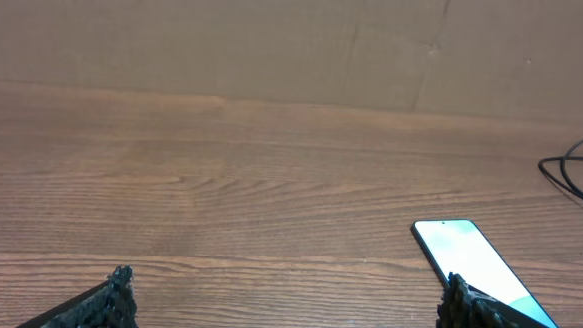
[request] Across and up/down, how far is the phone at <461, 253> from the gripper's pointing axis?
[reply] Right 6.8 in and down 5.5 in
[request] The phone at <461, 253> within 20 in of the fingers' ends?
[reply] Yep
